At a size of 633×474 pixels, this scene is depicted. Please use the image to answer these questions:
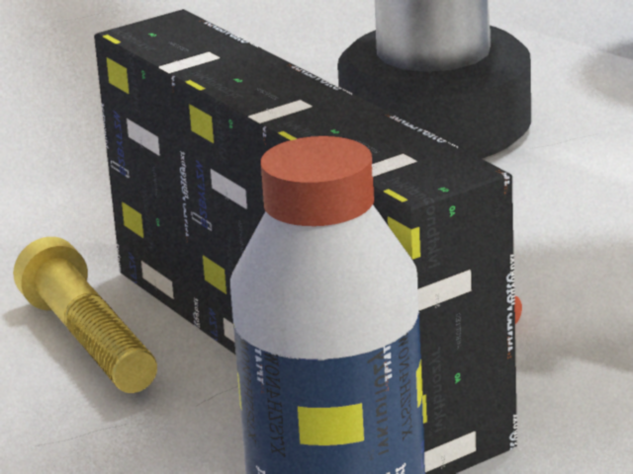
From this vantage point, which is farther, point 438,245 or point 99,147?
point 99,147

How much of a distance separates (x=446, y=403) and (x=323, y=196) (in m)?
0.10

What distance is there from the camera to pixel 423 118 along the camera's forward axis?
2.789ft

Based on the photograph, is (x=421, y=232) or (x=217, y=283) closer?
(x=421, y=232)

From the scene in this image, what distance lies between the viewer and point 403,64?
2.825 feet

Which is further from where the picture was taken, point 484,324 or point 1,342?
point 1,342

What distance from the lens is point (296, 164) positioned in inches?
23.10

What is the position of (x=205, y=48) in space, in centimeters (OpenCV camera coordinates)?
(-3.7, -6.3, 73.2)

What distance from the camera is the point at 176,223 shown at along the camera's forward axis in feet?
2.43

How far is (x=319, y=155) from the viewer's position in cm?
59.1

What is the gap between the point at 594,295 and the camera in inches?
29.83

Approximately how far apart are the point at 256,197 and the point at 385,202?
7.5 cm

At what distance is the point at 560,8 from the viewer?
1.01 m

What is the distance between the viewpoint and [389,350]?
1.946ft

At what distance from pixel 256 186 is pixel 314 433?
113 millimetres

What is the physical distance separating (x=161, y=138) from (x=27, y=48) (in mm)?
289

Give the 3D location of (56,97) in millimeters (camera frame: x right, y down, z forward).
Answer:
(-113, -61, 949)
